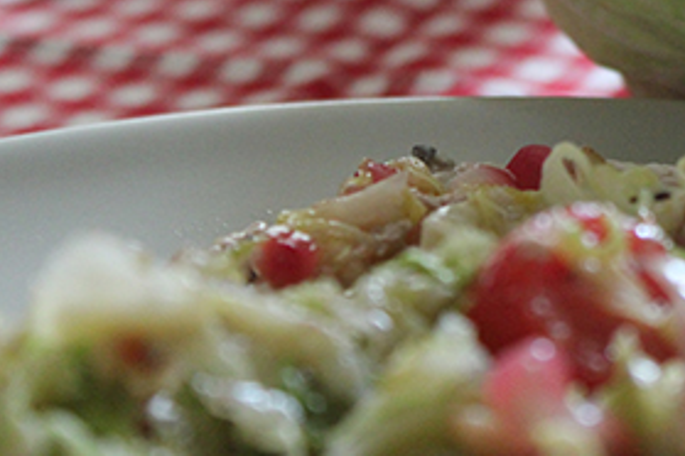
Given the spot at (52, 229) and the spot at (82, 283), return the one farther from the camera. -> the spot at (52, 229)
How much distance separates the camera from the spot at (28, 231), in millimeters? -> 425 millimeters
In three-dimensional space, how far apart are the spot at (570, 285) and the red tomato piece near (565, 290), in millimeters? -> 1 millimeter
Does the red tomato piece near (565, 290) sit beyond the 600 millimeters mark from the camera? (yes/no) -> no
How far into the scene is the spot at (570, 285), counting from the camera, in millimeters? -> 344 millimeters
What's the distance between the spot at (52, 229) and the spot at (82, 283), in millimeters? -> 102 millimeters
